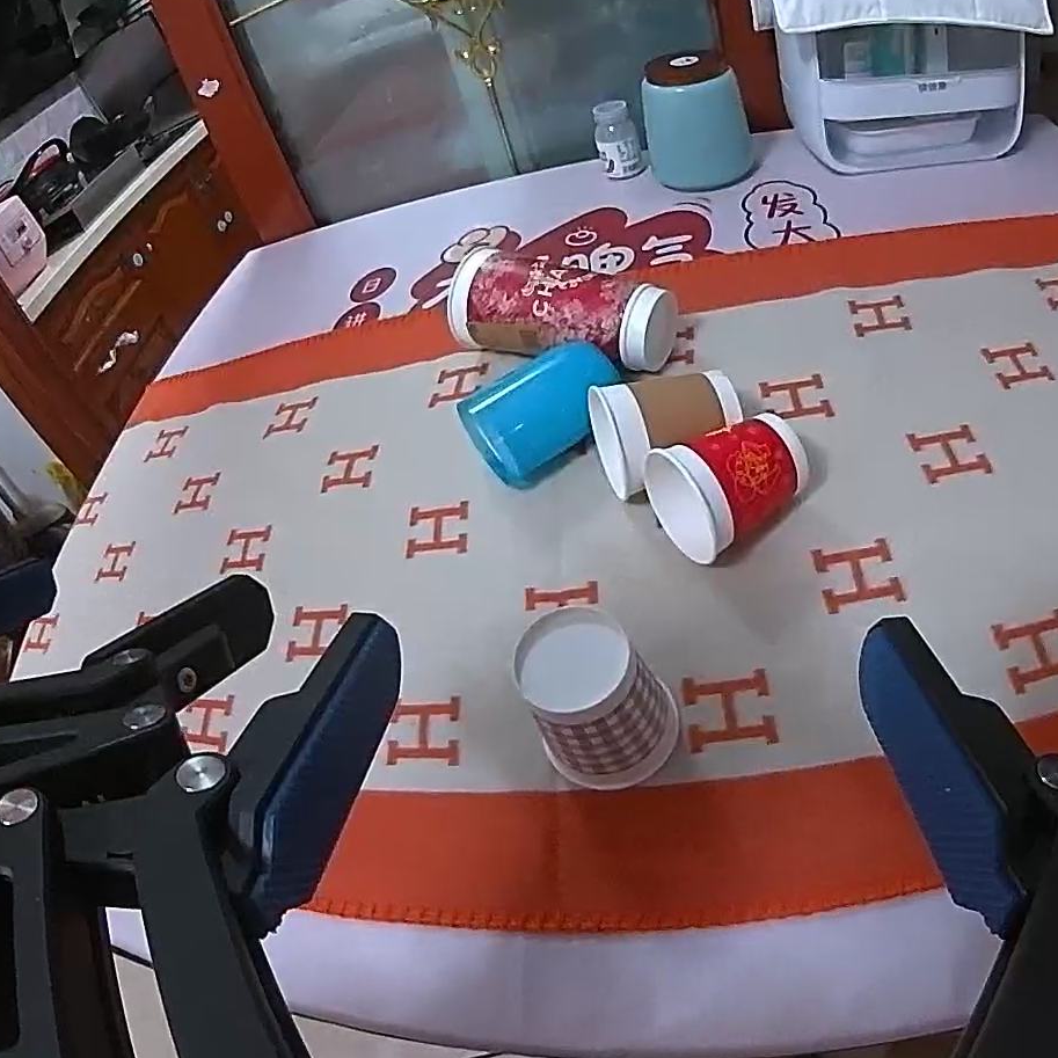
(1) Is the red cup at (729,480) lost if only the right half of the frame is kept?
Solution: No.
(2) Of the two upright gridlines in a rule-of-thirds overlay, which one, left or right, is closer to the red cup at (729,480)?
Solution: Right.
